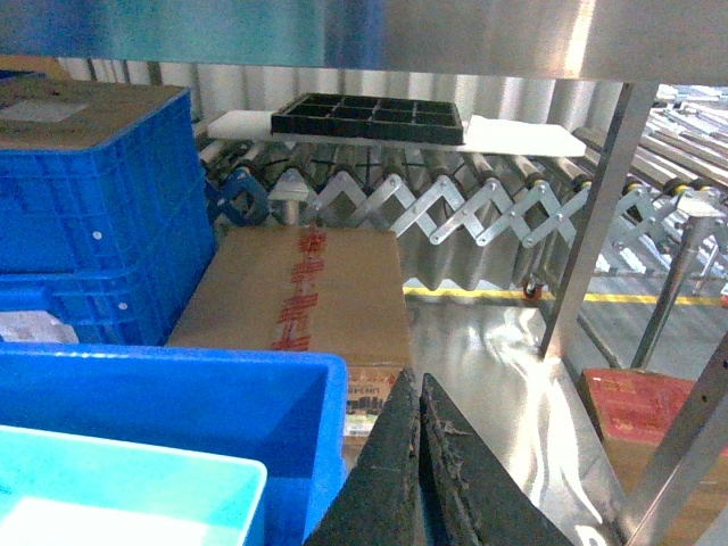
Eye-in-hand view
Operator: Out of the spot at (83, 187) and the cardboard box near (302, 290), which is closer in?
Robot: the spot at (83, 187)
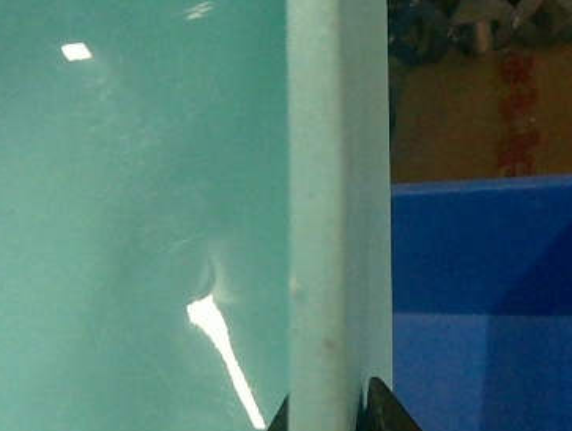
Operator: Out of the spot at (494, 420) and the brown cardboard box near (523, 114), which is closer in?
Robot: the spot at (494, 420)
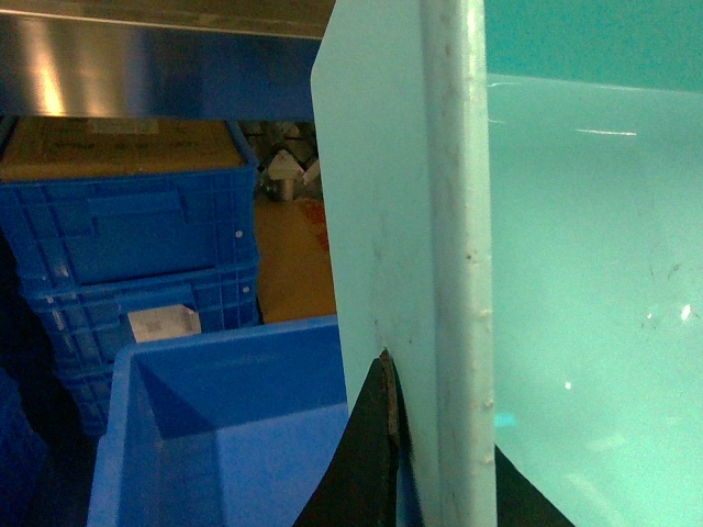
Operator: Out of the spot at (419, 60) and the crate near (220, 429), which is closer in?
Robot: the spot at (419, 60)
